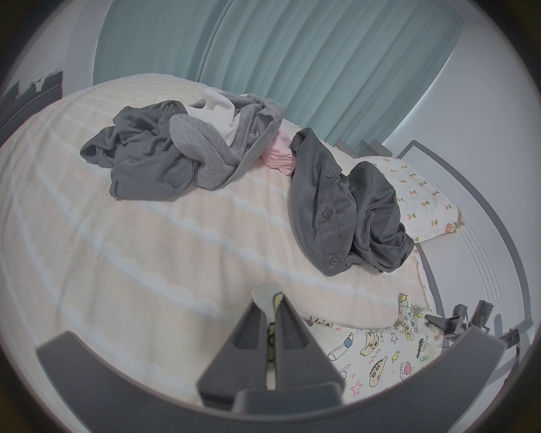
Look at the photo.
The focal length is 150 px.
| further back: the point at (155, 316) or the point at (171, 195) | point at (171, 195) |
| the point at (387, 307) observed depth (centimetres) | 22.0 |
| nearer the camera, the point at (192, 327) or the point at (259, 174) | point at (192, 327) |
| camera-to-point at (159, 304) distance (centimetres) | 10.1 |
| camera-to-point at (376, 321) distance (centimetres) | 18.7 |
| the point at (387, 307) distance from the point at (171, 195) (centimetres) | 43.5 |
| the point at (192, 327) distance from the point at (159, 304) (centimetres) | 3.7 |
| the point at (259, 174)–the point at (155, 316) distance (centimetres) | 28.4 |
